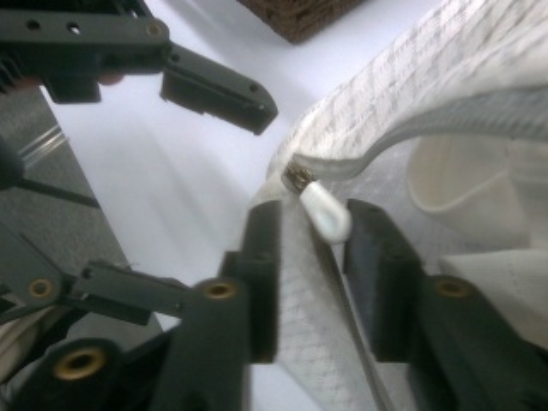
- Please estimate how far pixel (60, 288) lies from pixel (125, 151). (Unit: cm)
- Approximately 13.5 centimetres.
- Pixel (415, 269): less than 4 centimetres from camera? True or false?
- False.
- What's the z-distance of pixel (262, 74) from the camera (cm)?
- Approximately 23.4 centimetres.
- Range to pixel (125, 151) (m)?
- Approximately 0.230 metres.
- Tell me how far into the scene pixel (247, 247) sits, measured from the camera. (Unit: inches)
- Approximately 3.1 inches.
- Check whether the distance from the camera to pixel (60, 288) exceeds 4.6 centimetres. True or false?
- True.
